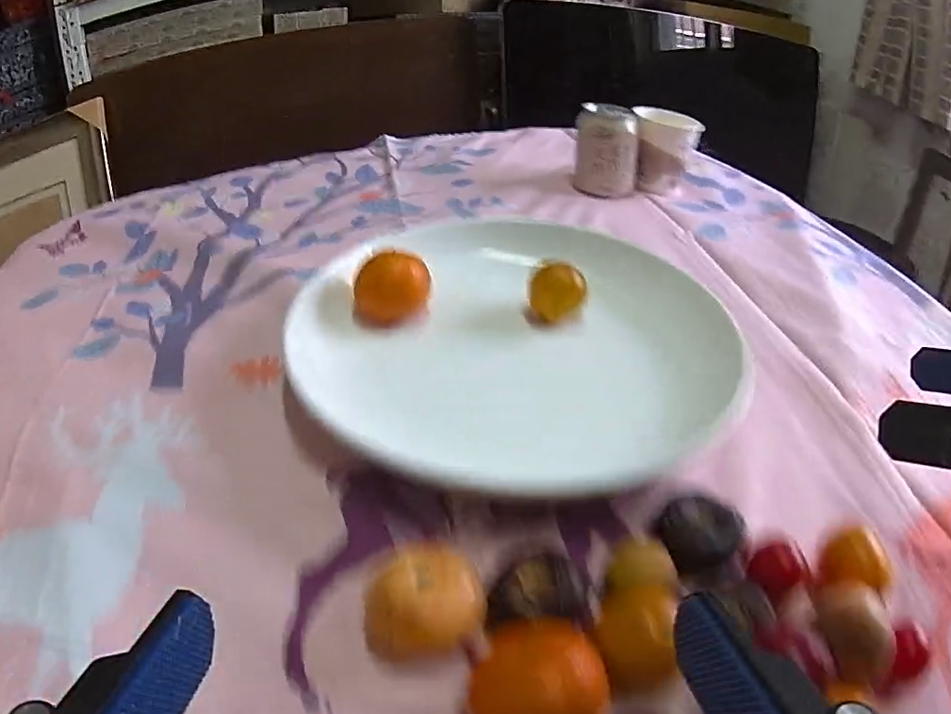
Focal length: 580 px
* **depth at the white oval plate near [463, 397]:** 30.4 cm
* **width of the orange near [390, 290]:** 4.6 cm
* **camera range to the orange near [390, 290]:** 32.8 cm
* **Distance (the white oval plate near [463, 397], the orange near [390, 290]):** 7.9 cm
